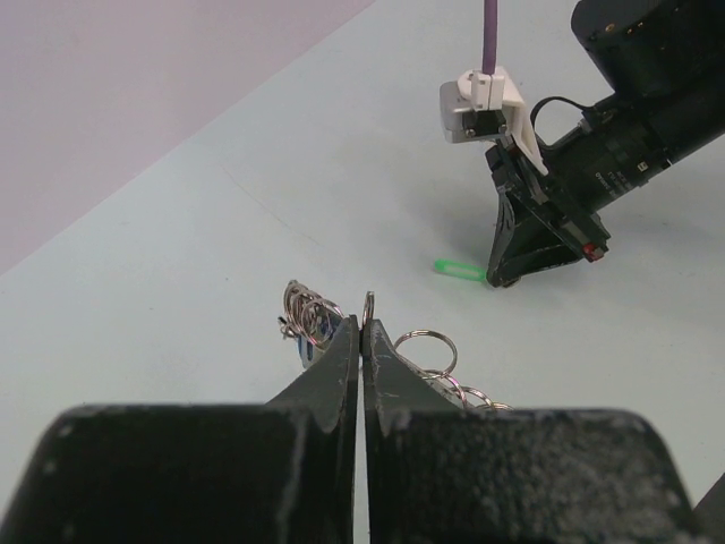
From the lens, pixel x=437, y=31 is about 61.8 centimeters away.
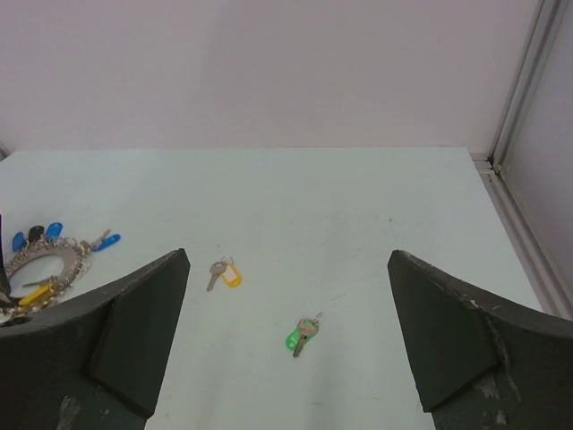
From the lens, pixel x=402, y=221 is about 57.2 centimeters away.
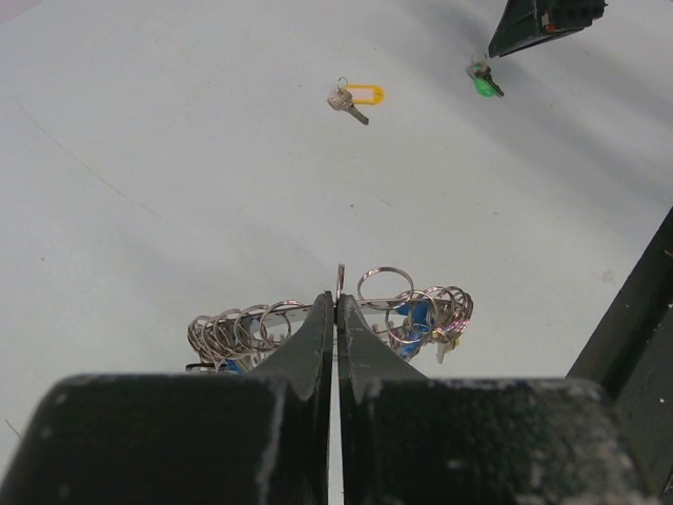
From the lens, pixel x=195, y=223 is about 39.5 centimeters away.
